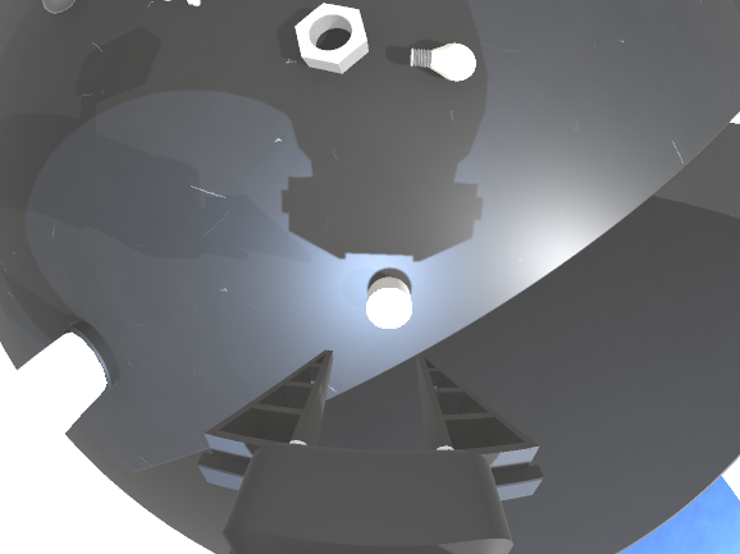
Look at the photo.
The straight-line distance between the cap located at (388, 303) and the nut located at (328, 22) is 7.2 inches.
The image puts the cap located at (388, 303) at a depth of 7.6 inches.
The segment joining the spot at (197, 274) and the spot at (69, 110) has a length of 8.8 inches.
